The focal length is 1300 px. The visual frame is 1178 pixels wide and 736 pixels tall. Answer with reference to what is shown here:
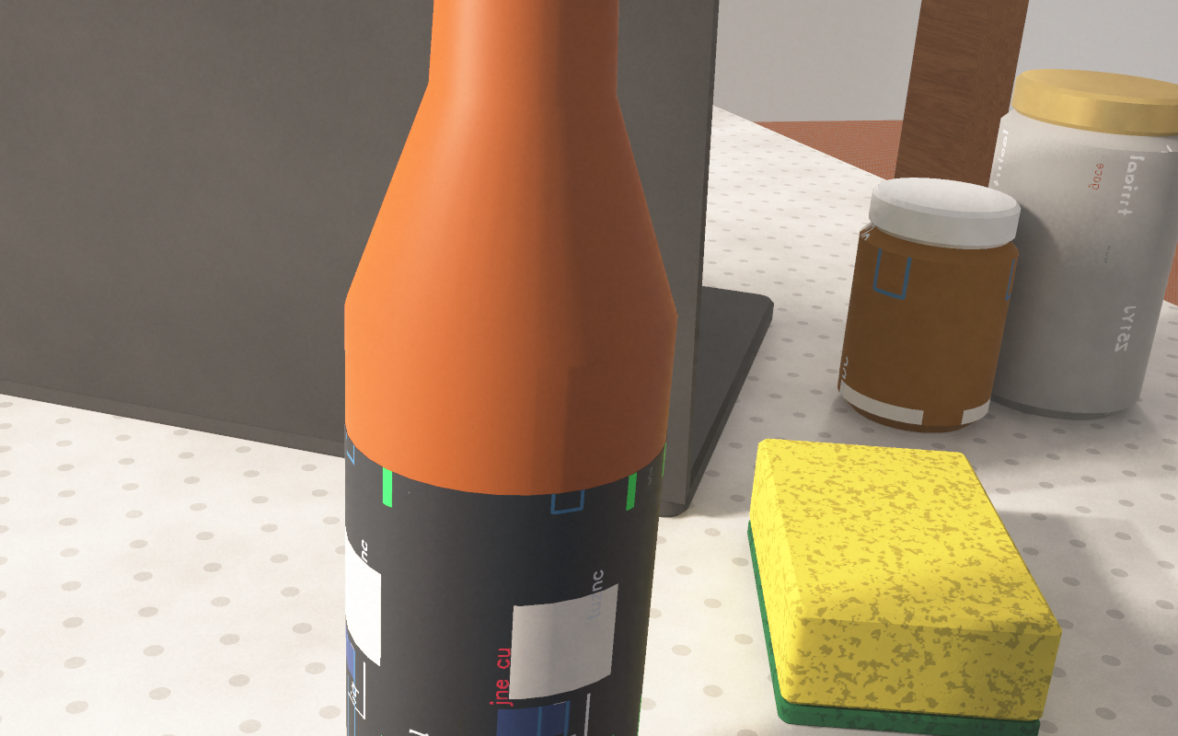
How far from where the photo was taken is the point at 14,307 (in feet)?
1.590

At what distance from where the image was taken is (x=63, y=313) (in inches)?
18.86

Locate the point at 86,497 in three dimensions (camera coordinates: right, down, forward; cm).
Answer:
(-17.1, 4.4, 44.2)

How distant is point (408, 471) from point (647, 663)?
0.571ft

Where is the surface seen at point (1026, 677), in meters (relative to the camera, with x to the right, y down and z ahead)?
(0.115, 0.082, 0.341)

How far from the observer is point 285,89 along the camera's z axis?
1.310 ft

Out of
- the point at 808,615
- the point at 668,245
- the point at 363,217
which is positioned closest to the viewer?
the point at 808,615

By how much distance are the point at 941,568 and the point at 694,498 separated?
0.410ft

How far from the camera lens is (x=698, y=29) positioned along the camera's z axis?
35.2 cm

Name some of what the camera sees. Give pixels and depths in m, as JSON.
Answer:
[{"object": "jar", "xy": [929, 304], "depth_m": 0.513}]

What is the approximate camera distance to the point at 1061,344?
0.545 m

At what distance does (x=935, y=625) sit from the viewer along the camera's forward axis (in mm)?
337

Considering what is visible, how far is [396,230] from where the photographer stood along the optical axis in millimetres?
215

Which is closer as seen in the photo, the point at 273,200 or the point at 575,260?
the point at 575,260

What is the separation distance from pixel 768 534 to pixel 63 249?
0.877ft

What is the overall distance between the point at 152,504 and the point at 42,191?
0.115 metres

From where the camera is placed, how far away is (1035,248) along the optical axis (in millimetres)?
539

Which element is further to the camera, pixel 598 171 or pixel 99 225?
pixel 99 225
